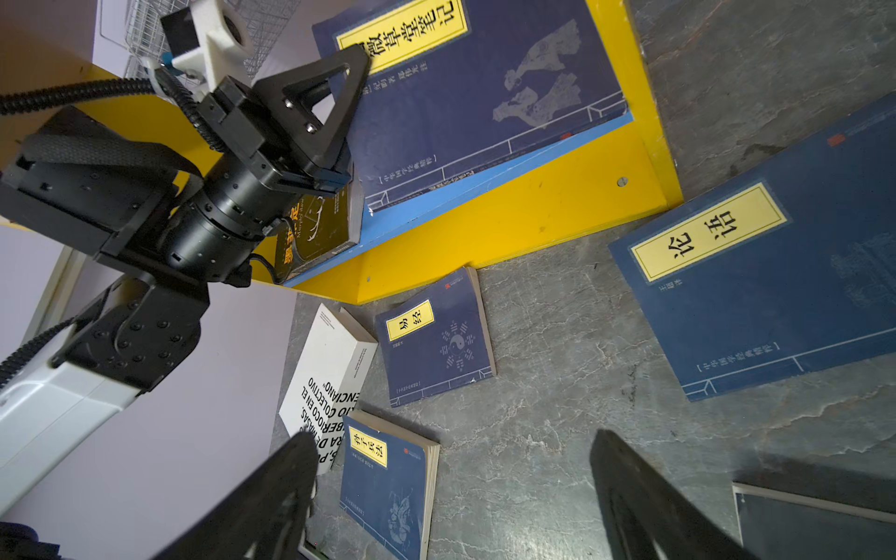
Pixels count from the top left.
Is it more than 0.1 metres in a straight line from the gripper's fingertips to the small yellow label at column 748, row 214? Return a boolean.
true
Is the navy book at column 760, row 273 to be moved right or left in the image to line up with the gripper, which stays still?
left
